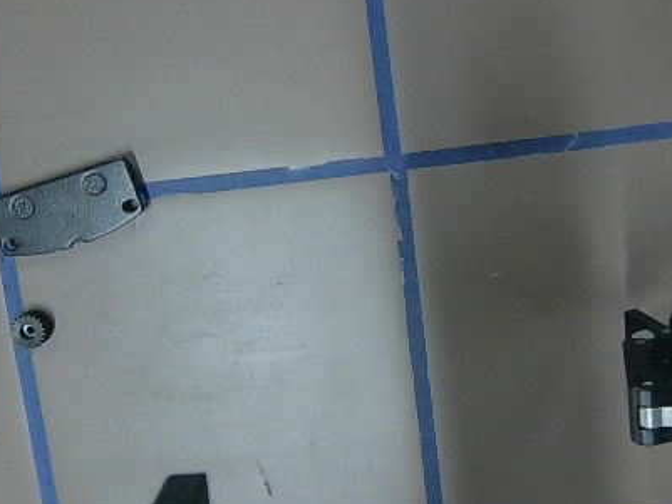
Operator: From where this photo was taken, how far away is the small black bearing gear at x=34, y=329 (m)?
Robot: roughly 0.482 m
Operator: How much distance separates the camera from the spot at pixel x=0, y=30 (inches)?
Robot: roughly 17.9 in
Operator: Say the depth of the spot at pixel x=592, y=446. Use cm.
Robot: roughly 48.2 cm
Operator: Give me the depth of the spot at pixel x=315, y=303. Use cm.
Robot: roughly 47.5 cm
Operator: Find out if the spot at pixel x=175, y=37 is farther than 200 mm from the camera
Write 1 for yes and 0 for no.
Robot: 1
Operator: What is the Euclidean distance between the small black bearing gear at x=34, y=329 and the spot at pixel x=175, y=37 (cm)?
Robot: roughly 19.4 cm
